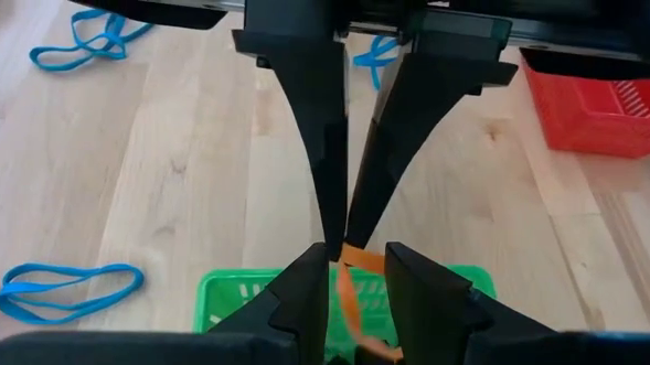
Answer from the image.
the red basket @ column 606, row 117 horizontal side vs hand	right
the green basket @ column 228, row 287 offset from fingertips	6.0 cm left / 4.8 cm down / 5.9 cm forward
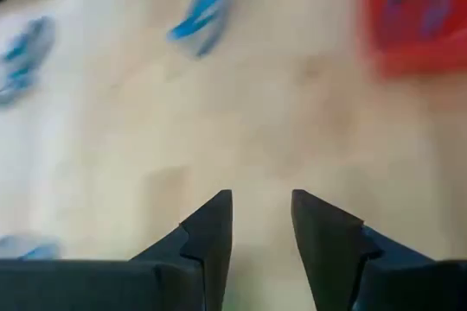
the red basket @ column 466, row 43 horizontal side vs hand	right
